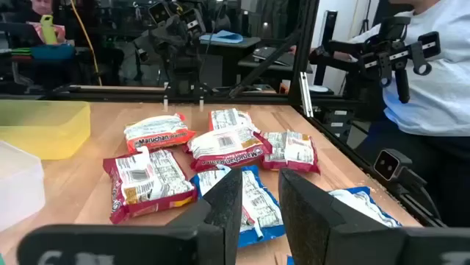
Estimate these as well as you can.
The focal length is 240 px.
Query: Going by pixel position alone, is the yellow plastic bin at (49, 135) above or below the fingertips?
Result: above
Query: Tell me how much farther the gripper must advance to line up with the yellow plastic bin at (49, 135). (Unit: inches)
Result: 11.1 in
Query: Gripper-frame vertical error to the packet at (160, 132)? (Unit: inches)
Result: 3.8 in down
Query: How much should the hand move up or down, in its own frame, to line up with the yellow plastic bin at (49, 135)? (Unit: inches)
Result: 3.3 in down
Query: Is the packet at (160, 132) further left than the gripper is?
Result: yes
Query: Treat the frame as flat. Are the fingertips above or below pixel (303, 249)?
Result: above
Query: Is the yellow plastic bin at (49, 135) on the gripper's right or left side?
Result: left
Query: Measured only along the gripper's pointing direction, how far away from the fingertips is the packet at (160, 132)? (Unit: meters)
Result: 0.334 m
